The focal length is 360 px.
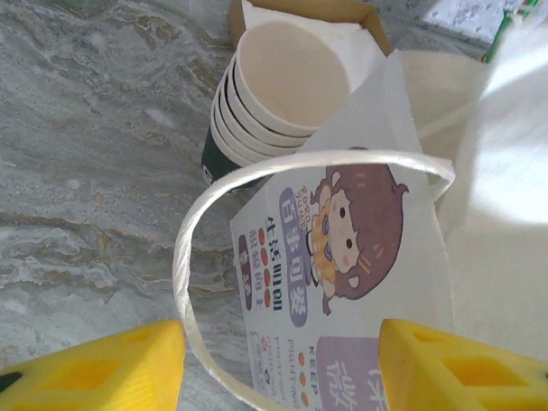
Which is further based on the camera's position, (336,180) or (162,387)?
(336,180)

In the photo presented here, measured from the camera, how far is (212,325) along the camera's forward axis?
34.5 cm

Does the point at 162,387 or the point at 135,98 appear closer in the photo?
the point at 162,387

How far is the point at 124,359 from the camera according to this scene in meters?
0.069

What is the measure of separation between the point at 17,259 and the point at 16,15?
256 millimetres

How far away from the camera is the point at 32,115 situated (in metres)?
0.341

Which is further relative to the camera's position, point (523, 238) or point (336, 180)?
point (523, 238)

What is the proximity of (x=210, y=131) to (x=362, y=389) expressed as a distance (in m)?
0.232

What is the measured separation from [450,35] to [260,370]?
2.321ft

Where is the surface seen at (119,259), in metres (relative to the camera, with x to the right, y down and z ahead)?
(-0.145, 0.051, 0.331)

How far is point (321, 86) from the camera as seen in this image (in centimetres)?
27.8

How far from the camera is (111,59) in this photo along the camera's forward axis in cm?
39.1

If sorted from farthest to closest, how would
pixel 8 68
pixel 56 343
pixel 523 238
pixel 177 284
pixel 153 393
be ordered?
pixel 8 68, pixel 56 343, pixel 523 238, pixel 177 284, pixel 153 393

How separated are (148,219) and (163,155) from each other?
0.239ft

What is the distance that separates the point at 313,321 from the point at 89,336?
0.212m

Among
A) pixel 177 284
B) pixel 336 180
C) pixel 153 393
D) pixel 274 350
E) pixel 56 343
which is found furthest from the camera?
pixel 56 343

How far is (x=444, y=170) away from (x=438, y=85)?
85 millimetres

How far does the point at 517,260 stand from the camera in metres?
0.218

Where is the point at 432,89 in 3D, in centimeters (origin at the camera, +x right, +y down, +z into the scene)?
(8.1, -5.9, 17.9)

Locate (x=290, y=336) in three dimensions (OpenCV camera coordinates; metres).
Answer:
(0.011, 0.089, 0.240)

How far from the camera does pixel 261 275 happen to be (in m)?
0.298

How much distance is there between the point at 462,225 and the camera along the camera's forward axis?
247mm

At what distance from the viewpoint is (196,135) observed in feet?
1.319
